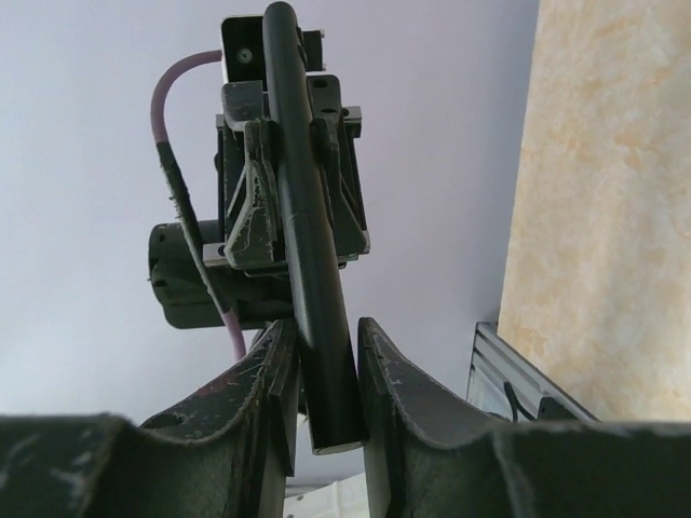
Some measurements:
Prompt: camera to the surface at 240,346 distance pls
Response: The depth of the surface at 240,346 is 311 mm.

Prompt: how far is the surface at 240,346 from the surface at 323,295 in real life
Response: The Euclidean distance from the surface at 323,295 to the surface at 240,346 measures 208 mm.

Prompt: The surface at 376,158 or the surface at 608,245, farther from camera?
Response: Between the surface at 376,158 and the surface at 608,245, the greater distance from the camera belongs to the surface at 376,158.

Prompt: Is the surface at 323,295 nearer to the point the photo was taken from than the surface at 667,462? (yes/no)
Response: no

